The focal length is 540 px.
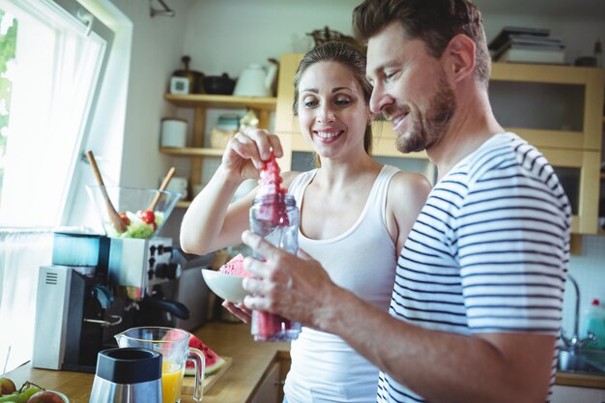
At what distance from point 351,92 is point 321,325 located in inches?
27.2

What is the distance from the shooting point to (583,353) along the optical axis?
2826 millimetres

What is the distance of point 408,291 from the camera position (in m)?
0.82

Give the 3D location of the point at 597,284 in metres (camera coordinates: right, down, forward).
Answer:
(1.62, 0.46, 2.98)

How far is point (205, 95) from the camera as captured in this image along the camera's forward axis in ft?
9.47

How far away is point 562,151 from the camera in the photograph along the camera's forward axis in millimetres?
2637

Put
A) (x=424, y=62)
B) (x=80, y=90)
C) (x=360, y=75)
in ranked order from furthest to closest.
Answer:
(x=80, y=90) → (x=360, y=75) → (x=424, y=62)

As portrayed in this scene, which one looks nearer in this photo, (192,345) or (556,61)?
(192,345)

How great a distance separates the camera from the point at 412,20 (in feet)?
2.69

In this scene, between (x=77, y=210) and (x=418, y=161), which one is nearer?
(x=77, y=210)

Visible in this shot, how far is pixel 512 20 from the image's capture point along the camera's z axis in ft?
9.97

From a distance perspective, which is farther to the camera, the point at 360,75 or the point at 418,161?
the point at 418,161

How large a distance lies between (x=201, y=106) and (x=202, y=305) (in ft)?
3.82

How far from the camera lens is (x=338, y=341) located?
1126mm

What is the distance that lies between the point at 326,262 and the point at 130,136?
5.27 ft

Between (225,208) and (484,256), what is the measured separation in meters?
0.69

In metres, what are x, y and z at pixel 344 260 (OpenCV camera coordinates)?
(0.09, 0.12, 1.12)

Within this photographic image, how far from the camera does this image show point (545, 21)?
3031 millimetres

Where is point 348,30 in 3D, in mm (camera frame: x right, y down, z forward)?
(259, -963, 3053)

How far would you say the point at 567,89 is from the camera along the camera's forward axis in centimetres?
269

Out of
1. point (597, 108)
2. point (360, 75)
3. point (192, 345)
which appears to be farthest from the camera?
point (597, 108)

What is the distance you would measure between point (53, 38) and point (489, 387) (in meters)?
1.94

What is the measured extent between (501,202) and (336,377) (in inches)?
23.9
